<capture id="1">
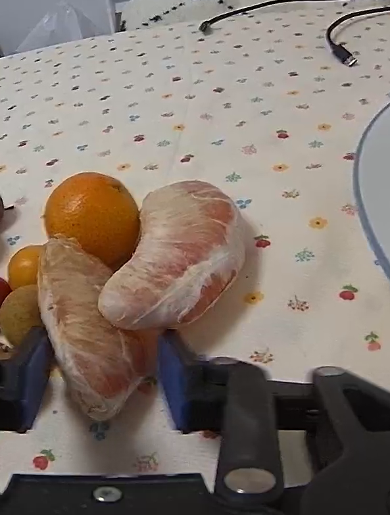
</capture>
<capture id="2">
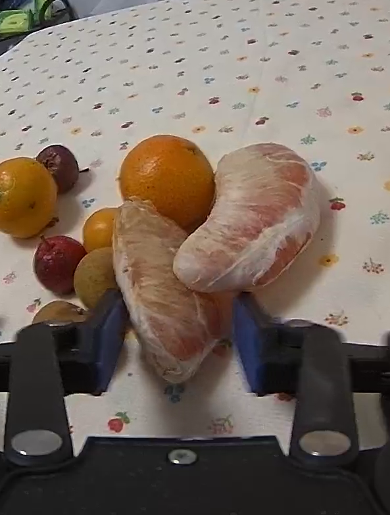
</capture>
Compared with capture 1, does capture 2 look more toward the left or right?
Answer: left
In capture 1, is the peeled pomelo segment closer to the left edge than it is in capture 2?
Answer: yes
